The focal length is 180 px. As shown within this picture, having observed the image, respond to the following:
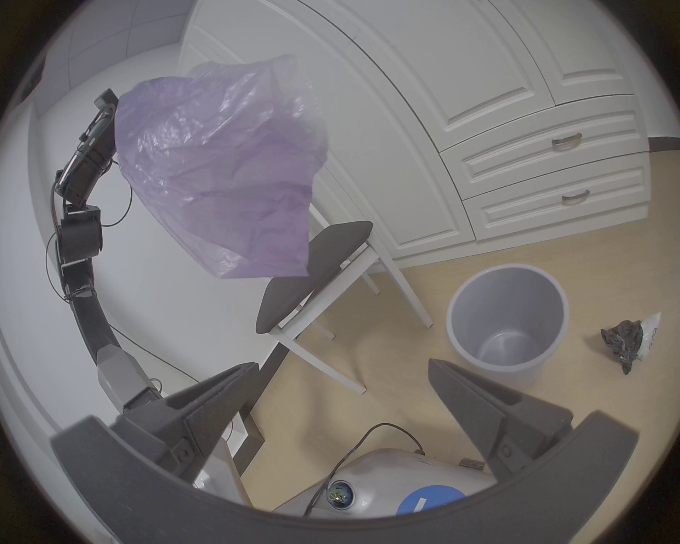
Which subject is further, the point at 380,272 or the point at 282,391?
the point at 380,272

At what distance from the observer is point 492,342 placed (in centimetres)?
39.3

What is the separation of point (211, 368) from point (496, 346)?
1227 millimetres

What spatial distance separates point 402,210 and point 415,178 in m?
0.15

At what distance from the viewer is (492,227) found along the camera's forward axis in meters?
0.54

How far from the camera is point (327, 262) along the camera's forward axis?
1.353 feet

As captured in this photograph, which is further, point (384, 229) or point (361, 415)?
point (384, 229)

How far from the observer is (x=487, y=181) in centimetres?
44.7

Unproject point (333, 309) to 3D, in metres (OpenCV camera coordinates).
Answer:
(-0.039, 0.220, 1.114)

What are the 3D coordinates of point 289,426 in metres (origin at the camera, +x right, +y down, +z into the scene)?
(-0.219, 0.662, 0.634)

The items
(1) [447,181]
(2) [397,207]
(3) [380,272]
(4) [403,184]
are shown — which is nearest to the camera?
(1) [447,181]

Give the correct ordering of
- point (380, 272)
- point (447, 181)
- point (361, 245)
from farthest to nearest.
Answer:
1. point (380, 272)
2. point (447, 181)
3. point (361, 245)

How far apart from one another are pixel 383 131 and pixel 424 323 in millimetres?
661

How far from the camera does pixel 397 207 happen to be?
695 mm

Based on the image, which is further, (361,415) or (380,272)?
(380,272)

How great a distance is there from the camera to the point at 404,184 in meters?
0.61

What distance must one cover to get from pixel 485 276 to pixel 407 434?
44.9cm

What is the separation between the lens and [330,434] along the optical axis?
513 millimetres

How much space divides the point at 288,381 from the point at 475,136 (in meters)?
1.27

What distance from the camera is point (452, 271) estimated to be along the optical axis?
0.70 m

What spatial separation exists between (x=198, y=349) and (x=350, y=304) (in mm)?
871

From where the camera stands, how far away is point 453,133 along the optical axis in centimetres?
40.3

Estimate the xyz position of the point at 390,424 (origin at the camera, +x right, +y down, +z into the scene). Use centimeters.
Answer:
(14.5, 43.8, 42.9)
